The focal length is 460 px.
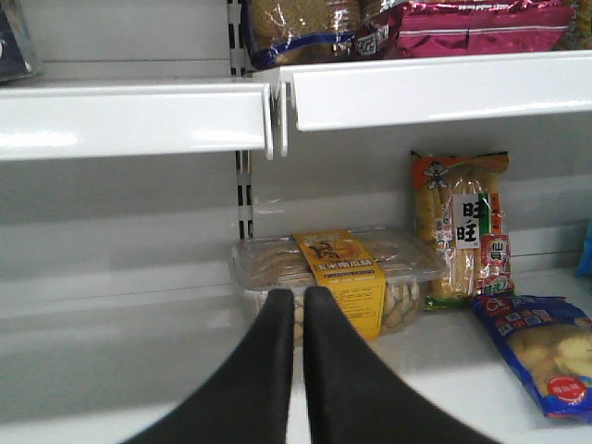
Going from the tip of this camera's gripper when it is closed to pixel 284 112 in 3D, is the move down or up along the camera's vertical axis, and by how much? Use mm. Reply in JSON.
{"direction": "up", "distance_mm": 76}

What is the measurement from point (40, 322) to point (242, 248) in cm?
27.4

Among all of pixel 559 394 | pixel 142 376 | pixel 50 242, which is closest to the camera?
pixel 559 394

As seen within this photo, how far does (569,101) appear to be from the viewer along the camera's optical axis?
0.771 feet

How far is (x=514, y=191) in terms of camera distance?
660mm

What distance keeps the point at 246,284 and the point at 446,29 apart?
0.31 m

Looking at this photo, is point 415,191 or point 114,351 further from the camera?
point 415,191

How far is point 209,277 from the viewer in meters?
0.62

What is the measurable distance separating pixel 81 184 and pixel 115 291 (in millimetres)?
150

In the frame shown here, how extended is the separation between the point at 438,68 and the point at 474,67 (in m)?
0.02

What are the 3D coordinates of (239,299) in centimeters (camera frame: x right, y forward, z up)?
(-7.8, 62.6, -12.4)

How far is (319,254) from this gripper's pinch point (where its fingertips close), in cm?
40.8

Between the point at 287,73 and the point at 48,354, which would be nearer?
the point at 287,73

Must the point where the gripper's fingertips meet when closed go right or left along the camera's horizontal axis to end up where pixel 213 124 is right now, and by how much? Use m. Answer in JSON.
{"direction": "left", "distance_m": 0.040}

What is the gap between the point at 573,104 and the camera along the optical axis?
0.23 meters

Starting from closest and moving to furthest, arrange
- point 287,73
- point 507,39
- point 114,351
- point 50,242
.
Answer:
1. point 287,73
2. point 507,39
3. point 114,351
4. point 50,242

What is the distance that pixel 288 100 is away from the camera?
8.75 inches

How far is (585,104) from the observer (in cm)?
23.6

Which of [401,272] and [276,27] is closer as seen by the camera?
[276,27]

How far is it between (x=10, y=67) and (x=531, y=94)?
0.27 m

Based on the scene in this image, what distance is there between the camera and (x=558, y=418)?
1.322ft

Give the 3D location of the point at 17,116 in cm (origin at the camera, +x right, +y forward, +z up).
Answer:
(-12.5, 20.4, 4.2)

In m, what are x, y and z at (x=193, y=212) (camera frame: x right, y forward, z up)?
(-0.133, 0.593, -0.004)

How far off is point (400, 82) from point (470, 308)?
443mm

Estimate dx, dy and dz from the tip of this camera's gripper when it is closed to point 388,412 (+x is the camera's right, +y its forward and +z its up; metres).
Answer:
(0.013, -0.055, 0.001)

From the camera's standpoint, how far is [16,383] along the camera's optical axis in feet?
1.55

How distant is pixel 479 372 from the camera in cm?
46.9
